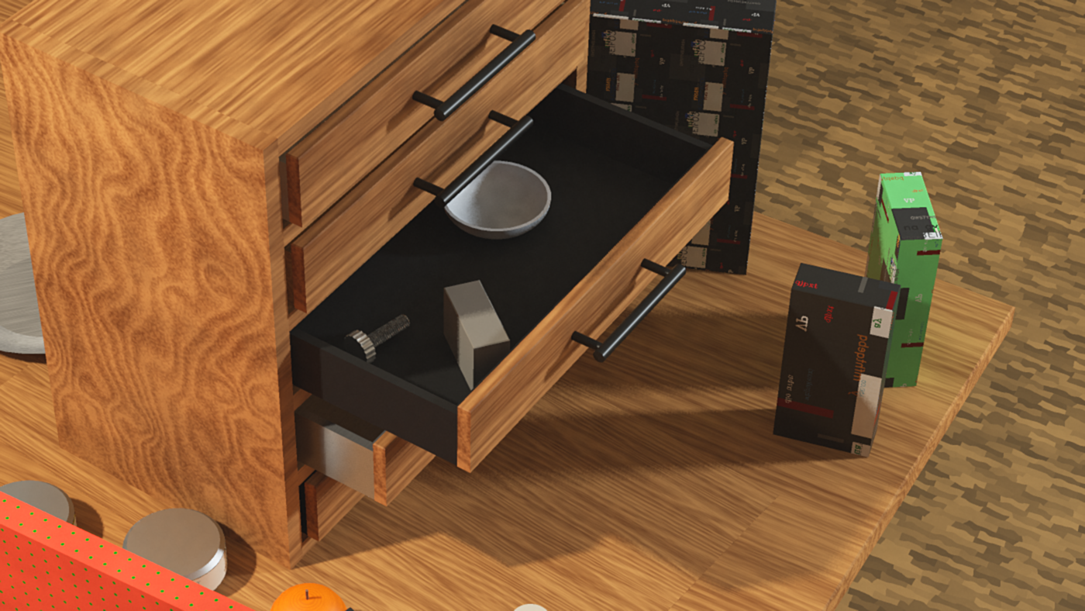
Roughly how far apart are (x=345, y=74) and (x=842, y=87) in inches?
85.21

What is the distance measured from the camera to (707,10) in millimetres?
2177

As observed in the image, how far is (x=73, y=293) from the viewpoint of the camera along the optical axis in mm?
1995

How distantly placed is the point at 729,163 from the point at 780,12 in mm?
1982

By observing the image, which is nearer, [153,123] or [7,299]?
[153,123]

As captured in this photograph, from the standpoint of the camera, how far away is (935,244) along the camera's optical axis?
2.119 m

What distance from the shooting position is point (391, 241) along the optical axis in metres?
2.071

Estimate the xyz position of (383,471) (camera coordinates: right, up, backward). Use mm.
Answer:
(-127, -132, -1937)

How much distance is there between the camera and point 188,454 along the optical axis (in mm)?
2037

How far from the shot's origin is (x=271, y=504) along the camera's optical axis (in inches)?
79.08

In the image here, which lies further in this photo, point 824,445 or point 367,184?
point 824,445

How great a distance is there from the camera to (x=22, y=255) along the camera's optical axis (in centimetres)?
233.0

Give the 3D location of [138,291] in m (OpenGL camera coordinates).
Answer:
(-0.322, 0.011, -1.941)

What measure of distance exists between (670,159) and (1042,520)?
1270 millimetres

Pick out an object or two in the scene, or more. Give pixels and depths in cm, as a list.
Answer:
- bowl [501,201]: 210.8 cm
- can [181,544]: 202.2 cm

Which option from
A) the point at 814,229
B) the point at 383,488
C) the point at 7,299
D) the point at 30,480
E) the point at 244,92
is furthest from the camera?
the point at 814,229

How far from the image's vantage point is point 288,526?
6.613ft

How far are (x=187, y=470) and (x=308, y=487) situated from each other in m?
0.115
